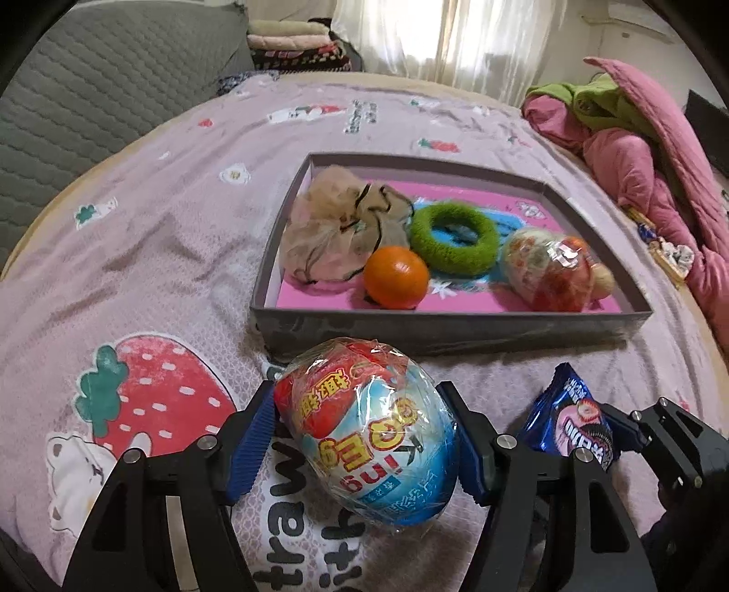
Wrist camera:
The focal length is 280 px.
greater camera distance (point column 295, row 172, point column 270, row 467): point column 295, row 172
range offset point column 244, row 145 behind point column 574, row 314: 19.6 centimetres
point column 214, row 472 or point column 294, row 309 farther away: point column 294, row 309
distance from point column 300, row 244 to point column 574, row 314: 17.6 centimetres
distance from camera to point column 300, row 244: 17.2 centimetres
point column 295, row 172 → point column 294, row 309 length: 22.7 centimetres
